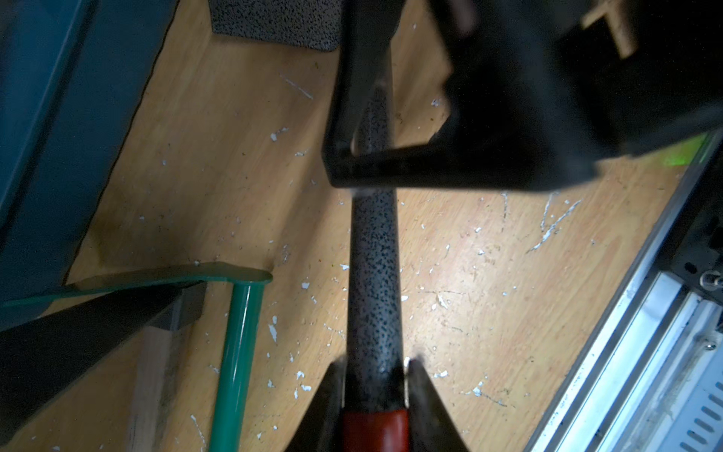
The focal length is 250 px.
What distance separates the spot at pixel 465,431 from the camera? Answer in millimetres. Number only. 215
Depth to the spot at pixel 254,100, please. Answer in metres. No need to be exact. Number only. 0.21
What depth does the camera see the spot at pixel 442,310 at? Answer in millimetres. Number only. 211
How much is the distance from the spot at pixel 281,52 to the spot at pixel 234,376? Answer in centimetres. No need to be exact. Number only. 24
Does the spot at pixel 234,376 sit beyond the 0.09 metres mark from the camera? Yes.
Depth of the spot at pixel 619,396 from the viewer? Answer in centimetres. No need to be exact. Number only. 21
